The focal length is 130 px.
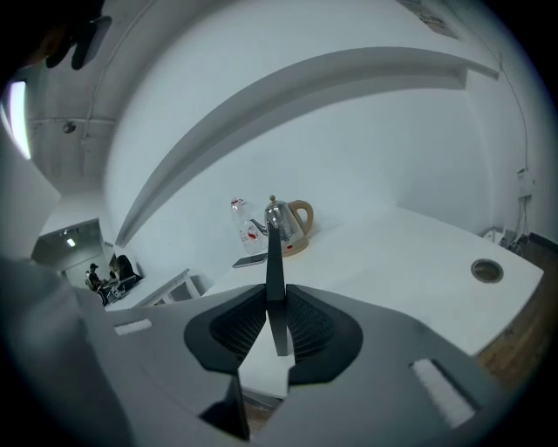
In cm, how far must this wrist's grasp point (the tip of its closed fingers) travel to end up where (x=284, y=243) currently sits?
38.3

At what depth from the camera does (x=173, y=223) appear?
976 mm

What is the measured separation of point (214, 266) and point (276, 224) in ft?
2.329

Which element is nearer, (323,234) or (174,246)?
(323,234)

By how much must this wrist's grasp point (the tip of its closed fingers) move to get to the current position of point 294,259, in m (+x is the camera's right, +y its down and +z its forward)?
(0.061, 0.083, 0.347)

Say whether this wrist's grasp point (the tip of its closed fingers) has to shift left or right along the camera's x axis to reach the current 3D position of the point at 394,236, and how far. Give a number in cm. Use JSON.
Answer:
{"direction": "right", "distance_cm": 35.5}

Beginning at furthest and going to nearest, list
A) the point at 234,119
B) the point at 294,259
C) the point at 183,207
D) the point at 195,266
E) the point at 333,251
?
1. the point at 195,266
2. the point at 183,207
3. the point at 234,119
4. the point at 294,259
5. the point at 333,251

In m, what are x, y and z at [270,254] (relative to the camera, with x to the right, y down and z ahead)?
(-0.008, 0.034, 0.132)

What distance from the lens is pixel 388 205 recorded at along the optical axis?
1.641 feet

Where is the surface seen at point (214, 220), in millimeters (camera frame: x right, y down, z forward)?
(-417, -6, 807)

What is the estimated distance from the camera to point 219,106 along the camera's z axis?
1.540 feet

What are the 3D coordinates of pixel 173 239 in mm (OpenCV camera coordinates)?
(-995, 172, 1037)

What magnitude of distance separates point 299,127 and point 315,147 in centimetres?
12.2

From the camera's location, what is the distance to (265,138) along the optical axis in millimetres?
598

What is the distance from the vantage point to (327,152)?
21.01 inches

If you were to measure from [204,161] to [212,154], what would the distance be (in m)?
0.079

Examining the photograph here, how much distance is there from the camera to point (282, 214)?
499mm

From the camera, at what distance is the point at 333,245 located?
440 mm

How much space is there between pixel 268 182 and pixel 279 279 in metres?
0.590

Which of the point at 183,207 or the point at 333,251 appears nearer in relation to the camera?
the point at 333,251

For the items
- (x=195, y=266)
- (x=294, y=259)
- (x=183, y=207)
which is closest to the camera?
(x=294, y=259)

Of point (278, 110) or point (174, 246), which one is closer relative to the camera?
point (278, 110)

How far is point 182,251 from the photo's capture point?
1019 millimetres

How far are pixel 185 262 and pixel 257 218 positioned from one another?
0.917 metres

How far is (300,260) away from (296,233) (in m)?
0.106

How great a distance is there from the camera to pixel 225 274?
0.527 metres

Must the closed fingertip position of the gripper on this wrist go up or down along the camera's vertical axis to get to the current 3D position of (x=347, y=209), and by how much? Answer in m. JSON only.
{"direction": "up", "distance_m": 0.109}
